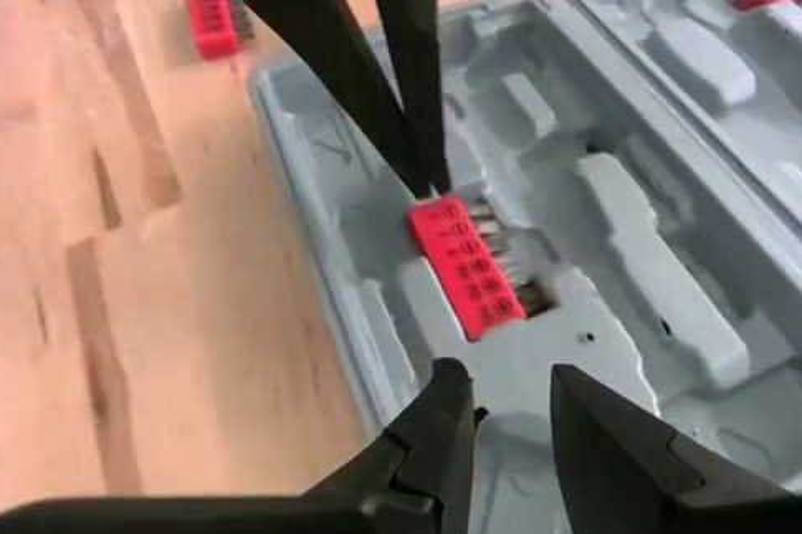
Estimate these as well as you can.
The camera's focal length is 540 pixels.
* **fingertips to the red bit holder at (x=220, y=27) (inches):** 9
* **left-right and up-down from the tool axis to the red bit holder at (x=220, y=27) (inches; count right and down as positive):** -5, -3
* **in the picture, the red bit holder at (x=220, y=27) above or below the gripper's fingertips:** above
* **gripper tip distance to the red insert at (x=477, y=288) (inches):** 2
